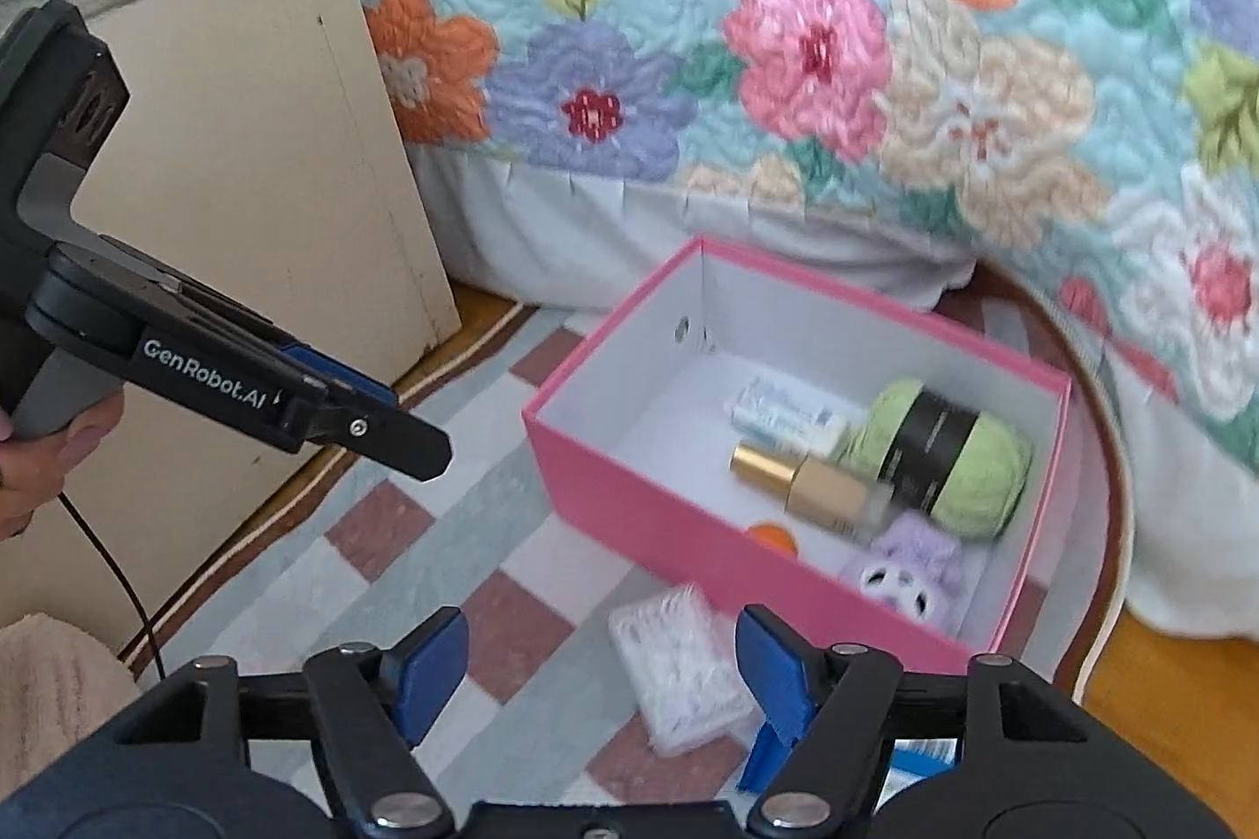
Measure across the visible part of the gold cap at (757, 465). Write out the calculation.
Actual span ≈ 4.4 cm
Opposite edges: (733, 455), (793, 480)
Span in the image = √((793 − 733)² + (480 − 455)²) = 65 px
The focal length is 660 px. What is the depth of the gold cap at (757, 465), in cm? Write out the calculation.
Distance = focal length × actual span ÷ span in the image = 660 × 4.4 ÷ 65 = 44.7 cm
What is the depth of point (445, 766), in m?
0.360
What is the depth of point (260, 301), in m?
0.417
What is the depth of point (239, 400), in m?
0.145
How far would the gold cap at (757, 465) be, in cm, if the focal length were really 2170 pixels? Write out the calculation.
Distance = focal length × actual span ÷ span in the image = 2170 × 4.4 ÷ 65 = 146.9 cm
